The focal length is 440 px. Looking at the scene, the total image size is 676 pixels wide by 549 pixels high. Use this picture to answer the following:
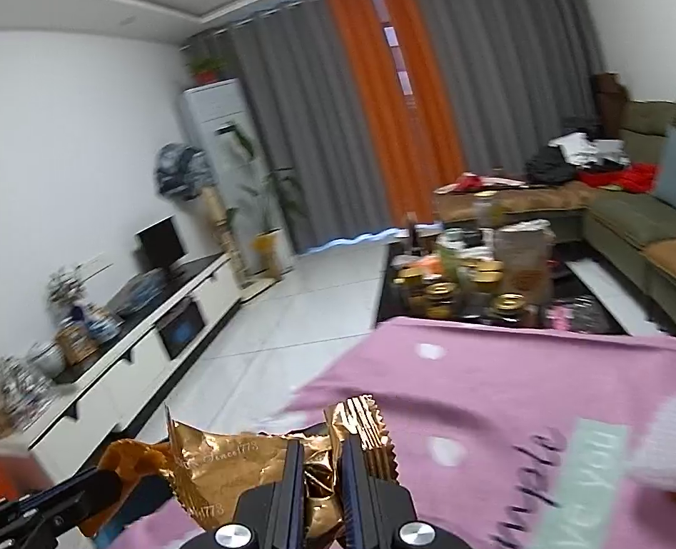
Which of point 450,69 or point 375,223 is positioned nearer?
point 450,69

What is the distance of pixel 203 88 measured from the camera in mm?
3370

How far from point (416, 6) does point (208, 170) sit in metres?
2.248

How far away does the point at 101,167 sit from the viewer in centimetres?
248.5

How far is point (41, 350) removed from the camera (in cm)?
165.5

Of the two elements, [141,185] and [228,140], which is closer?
[141,185]

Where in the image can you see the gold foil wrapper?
[245, 465]

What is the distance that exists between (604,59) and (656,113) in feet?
4.166

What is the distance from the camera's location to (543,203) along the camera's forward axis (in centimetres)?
220.8

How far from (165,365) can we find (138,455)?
7.162ft

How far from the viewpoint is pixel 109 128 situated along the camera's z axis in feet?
8.584

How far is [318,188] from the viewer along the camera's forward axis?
3964mm

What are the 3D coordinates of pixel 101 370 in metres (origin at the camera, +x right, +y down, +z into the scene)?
(-1.055, 0.398, 1.720)

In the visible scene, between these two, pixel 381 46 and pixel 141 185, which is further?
pixel 381 46

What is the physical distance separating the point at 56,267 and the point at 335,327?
1.579 m

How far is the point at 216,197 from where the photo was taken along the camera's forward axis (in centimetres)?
334.6

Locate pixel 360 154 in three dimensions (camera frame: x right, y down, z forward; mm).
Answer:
(199, -1069, 3799)

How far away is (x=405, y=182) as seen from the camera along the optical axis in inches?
149.39
